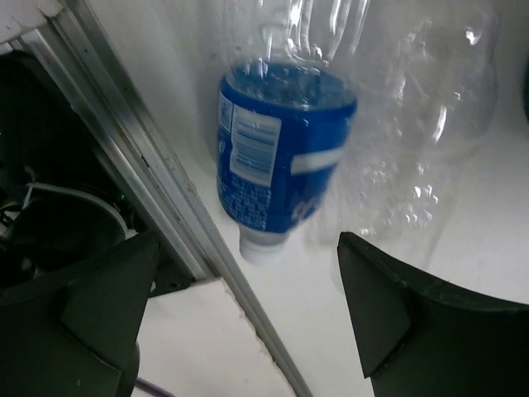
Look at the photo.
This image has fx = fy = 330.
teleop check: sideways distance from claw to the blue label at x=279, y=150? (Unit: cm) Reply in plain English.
Relative to the jaws, the side-to-side position of the blue label at x=279, y=150 is 1.4 centimetres to the right.
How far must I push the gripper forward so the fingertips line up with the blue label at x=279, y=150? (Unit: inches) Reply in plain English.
Projected onto the approach axis, the distance from the fingertips to the blue label at x=279, y=150 comes to 0.8 inches.
